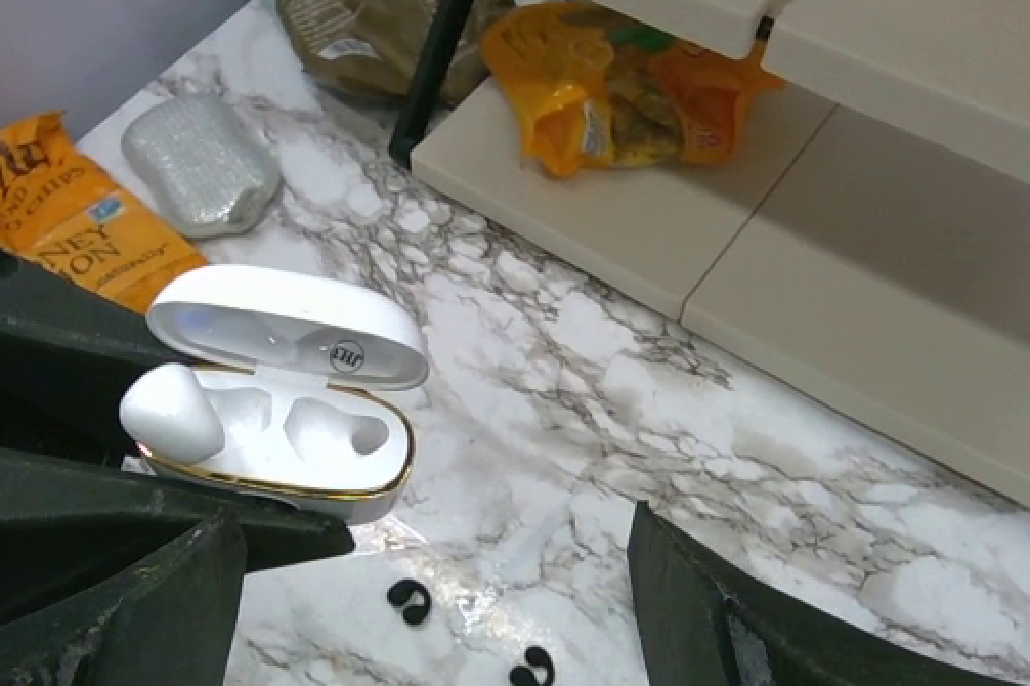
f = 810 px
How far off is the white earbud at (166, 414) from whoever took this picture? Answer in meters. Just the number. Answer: 0.142
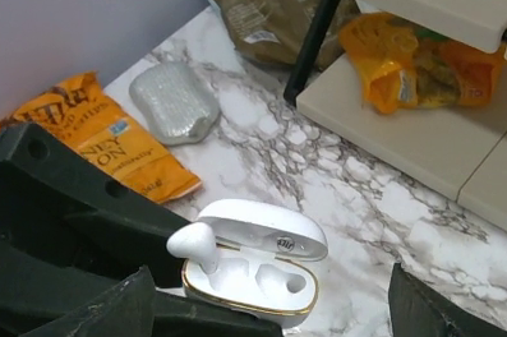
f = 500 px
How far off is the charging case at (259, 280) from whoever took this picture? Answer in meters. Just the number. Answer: 0.196
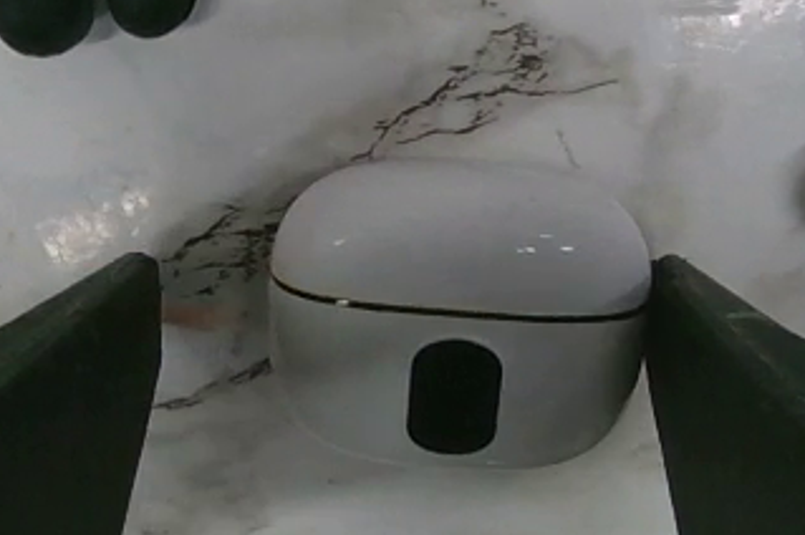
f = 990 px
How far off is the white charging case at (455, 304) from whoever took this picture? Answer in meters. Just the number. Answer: 0.131
